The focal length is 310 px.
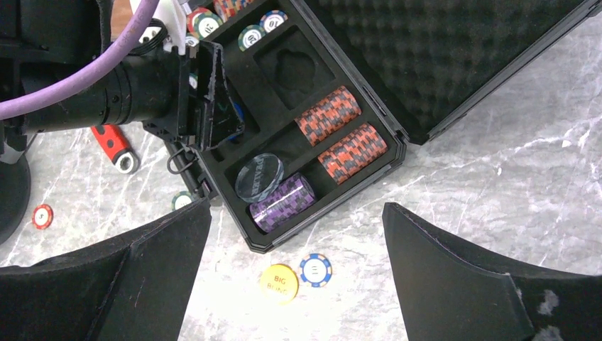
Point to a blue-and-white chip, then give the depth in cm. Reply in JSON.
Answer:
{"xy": [315, 270], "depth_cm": 38.2}

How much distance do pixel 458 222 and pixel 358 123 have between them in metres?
0.162

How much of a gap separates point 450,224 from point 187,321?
0.362 metres

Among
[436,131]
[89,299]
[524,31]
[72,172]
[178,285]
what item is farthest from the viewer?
[72,172]

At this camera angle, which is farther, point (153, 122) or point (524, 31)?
point (153, 122)

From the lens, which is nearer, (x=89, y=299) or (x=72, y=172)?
(x=89, y=299)

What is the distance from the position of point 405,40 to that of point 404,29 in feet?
0.033

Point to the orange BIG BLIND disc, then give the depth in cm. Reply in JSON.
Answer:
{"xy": [277, 283], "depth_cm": 38.9}

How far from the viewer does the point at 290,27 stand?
0.379m

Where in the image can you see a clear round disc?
(259,177)

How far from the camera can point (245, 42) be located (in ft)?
1.334

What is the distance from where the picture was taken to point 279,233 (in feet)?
1.142

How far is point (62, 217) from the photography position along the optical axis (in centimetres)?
48.6

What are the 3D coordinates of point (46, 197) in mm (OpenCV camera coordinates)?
(-426, 46, 499)

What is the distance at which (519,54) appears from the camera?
0.223 meters

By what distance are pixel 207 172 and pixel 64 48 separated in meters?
0.209

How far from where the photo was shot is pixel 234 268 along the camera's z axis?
16.11 inches

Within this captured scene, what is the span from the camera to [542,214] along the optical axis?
0.335m

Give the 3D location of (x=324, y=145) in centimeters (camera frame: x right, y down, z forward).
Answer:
(2.0, -2.7, 34.6)

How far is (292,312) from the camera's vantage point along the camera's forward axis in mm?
384
